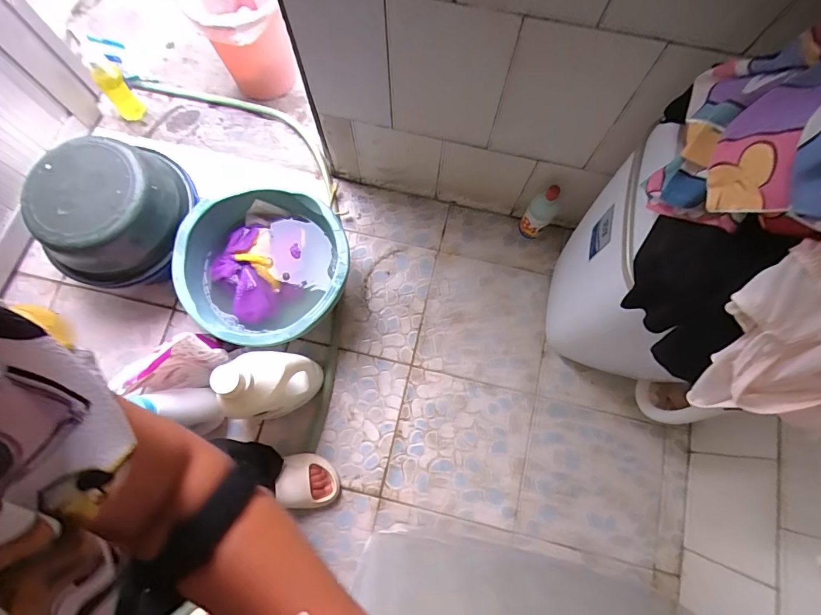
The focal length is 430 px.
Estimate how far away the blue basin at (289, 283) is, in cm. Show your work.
Edges: (171, 268), (349, 268)
True span ≈ 39.6 cm
Span in the image = 349 - 171 = 178 px
Distance from the camera = focal length · true span / span in the image = 430 · 39.6 / 178 = 95.7 cm
